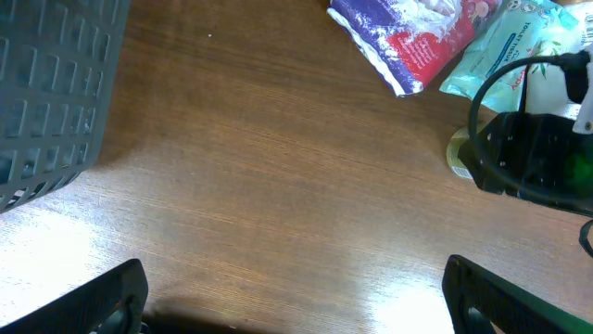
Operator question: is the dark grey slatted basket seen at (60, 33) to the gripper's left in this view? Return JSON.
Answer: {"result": true}
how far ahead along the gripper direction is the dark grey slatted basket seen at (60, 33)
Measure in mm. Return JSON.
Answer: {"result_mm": 180}
